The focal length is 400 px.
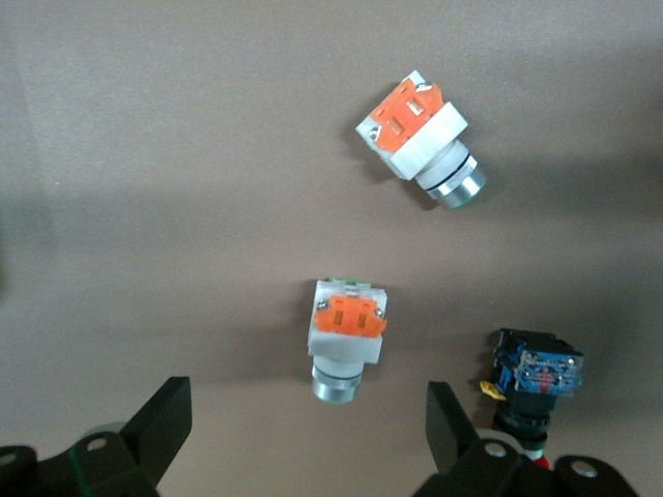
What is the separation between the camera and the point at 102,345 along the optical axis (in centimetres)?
23.1

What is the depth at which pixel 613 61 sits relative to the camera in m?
0.201

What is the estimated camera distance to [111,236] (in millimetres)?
215

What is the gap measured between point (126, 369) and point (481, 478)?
8.37 inches

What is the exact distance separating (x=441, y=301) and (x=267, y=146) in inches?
5.09

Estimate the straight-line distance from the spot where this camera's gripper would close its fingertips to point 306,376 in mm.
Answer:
77

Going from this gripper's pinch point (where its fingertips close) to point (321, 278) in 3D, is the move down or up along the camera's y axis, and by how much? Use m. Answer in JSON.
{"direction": "up", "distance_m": 0.048}

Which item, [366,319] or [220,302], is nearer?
[366,319]

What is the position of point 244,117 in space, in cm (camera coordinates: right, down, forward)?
(-4.5, -6.8, 20.2)

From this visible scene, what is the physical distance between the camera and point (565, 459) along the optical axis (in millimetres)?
100

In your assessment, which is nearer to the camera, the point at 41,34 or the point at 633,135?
the point at 41,34

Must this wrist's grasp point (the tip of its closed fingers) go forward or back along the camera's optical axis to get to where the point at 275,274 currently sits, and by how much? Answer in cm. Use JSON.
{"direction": "forward", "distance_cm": 6.0}

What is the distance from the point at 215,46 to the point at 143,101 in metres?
0.046

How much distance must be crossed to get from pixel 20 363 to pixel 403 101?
0.256 m

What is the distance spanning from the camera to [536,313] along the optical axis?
0.235m

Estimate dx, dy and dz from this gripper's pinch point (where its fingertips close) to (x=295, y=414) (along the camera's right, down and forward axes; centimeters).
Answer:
(-1.4, 3.7, 8.3)

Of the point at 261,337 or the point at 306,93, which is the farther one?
the point at 261,337

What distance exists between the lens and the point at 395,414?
249 mm

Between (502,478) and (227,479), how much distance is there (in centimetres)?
21.7

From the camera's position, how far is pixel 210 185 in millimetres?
210

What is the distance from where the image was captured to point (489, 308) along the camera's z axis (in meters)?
0.233

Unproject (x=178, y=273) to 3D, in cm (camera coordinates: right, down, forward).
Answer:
(-8.6, 1.2, 22.2)

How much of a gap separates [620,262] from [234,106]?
0.230 m

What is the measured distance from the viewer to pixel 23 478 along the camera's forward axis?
95 millimetres

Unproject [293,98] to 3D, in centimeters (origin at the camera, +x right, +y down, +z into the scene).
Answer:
(-2.1, -7.7, 20.1)
